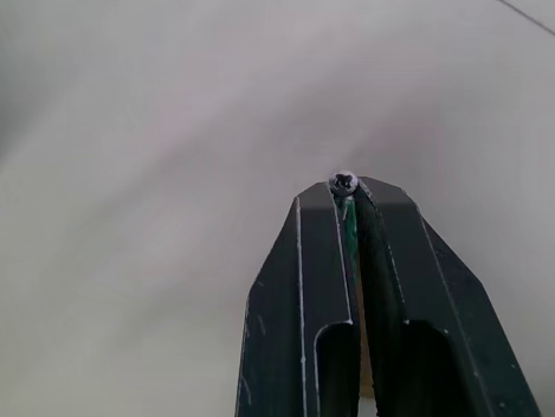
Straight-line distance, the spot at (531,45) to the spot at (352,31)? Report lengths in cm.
Close to 6.7 centimetres.
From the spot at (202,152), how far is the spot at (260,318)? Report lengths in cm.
Roughly 10.2 centimetres.
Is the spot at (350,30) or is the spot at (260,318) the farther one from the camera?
My answer is the spot at (350,30).
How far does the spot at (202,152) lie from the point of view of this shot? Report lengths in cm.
15.7 centimetres or so.
